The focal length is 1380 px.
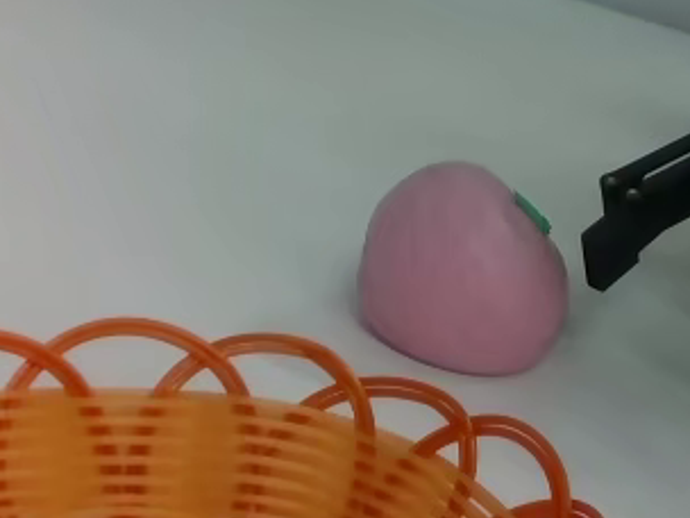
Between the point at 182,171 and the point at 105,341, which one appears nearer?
the point at 105,341

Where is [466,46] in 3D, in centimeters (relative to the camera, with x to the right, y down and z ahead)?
(6.1, -10.7, 68.8)

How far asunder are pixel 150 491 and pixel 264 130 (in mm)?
260

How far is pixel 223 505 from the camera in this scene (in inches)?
10.99

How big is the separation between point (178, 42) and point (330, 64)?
0.221ft

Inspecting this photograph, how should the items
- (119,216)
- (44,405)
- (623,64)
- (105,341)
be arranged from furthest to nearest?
(623,64)
(119,216)
(105,341)
(44,405)

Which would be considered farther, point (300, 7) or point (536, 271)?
point (300, 7)

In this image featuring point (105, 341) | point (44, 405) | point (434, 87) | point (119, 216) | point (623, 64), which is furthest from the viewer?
point (623, 64)

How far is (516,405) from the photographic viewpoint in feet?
1.210

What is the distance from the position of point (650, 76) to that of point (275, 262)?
13.65 inches

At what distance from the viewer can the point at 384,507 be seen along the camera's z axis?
27.7cm

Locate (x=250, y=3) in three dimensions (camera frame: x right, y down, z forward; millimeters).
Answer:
(-46, -126, 680)

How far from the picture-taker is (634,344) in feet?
1.367

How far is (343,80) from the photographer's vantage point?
0.598m

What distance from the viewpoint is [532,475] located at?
33.6 centimetres

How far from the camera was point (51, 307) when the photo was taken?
0.373 meters

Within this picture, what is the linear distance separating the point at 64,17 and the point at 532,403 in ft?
1.054

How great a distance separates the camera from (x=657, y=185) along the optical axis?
15.15 inches

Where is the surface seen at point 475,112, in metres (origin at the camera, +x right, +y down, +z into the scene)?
(0.056, -0.063, 0.591)

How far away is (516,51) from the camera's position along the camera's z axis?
698 mm

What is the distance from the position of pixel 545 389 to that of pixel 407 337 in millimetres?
41
